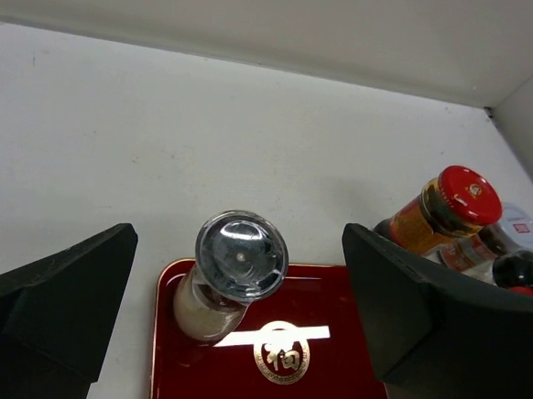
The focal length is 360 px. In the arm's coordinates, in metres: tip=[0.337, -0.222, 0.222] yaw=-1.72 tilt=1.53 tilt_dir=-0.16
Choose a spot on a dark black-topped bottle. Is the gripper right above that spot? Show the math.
Dark black-topped bottle: at (516, 269)
Spot straight below the gripper: (166, 348)
Gap right in the image ~ 0.304 m
Gap up in the image ~ 0.068 m
Image right, in the arm's axes = (cos(yaw), sin(yaw)) = (cos(-1.72), sin(-1.72)) = (-0.149, -0.989)
Image up, in the arm's axes = (-sin(yaw), cos(yaw)) = (0.989, -0.149)
Move = gap right * image right + gap up * image up = 0.304 * (-0.149, -0.989) + 0.068 * (0.989, -0.149) = (0.022, -0.311) m
New position = tip + move = (0.337, -0.222) + (0.022, -0.311) = (0.359, -0.533) m
Length of the move = sqrt(0.022**2 + (-0.311)**2) = 0.312 m
Lined up (within 0.02 m)? 0.312 >= 0.02, so no
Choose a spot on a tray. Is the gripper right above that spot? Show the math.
Tray: at (313, 363)
Spot straight below the gripper: (166, 348)
Gap right in the image ~ 0.139 m
Gap up in the image ~ -0.003 m
Image right, in the arm's axes = (cos(yaw), sin(yaw)) = (cos(-1.72), sin(-1.72)) = (-0.149, -0.989)
Image up, in the arm's axes = (-sin(yaw), cos(yaw)) = (0.989, -0.149)
Move = gap right * image right + gap up * image up = 0.139 * (-0.149, -0.989) + (-0.003) * (0.989, -0.149) = (-0.024, -0.137) m
New position = tip + move = (0.337, -0.222) + (-0.024, -0.137) = (0.313, -0.359) m
Length of the move = sqrt((-0.024)**2 + (-0.137)**2) = 0.139 m
Lined up (within 0.02 m)? 0.139 >= 0.02, so no
